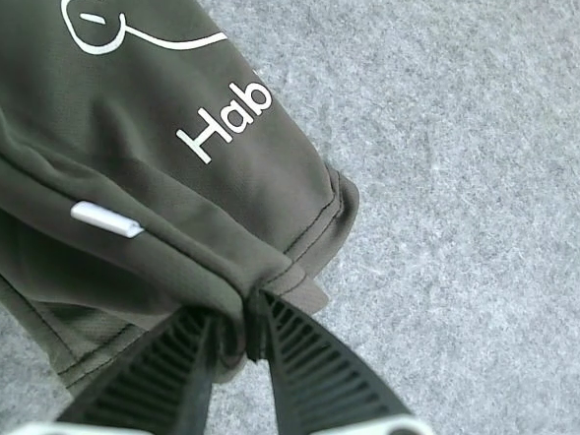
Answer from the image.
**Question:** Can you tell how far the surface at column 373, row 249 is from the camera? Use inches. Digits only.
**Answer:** 9.1

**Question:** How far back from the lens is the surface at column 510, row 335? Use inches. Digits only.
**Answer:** 9.9

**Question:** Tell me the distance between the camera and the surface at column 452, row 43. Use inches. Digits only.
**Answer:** 10.4

